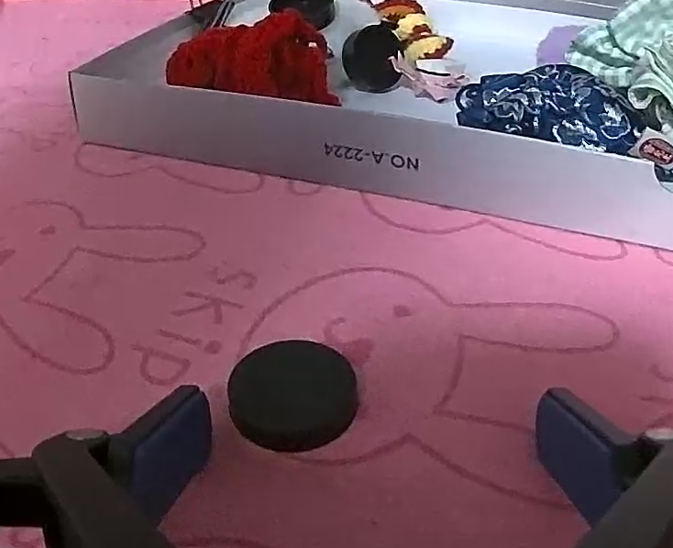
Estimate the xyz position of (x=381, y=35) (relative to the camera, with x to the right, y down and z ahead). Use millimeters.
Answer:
(23, -123, 338)

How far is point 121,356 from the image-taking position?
0.634 feet

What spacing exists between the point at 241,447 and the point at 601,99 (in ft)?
0.621

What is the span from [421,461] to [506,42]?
0.310 metres

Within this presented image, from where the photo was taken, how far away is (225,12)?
38.5 centimetres

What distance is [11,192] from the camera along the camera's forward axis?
0.275 metres

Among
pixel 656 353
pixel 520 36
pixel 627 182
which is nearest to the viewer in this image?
pixel 656 353

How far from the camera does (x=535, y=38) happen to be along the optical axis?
395mm

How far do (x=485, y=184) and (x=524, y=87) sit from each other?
52mm

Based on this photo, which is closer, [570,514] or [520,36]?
[570,514]

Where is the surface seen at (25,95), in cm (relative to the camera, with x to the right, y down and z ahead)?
(-18.8, -10.4, 37.1)

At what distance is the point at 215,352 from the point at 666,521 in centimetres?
14.5

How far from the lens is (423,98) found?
1.105 ft

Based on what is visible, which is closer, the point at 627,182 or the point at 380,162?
the point at 627,182

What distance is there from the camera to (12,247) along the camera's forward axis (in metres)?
0.241

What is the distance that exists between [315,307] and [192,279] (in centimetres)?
4.4

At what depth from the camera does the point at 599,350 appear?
0.188 m

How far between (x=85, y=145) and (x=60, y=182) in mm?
34

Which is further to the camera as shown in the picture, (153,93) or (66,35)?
(66,35)

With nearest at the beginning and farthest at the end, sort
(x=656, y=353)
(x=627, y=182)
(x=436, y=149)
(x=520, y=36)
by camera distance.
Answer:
1. (x=656, y=353)
2. (x=627, y=182)
3. (x=436, y=149)
4. (x=520, y=36)

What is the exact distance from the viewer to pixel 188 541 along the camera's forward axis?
0.145 metres

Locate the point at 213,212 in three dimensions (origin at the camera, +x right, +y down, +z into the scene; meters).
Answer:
(-0.047, -0.023, 0.255)

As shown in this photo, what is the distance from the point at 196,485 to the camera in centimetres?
15.7
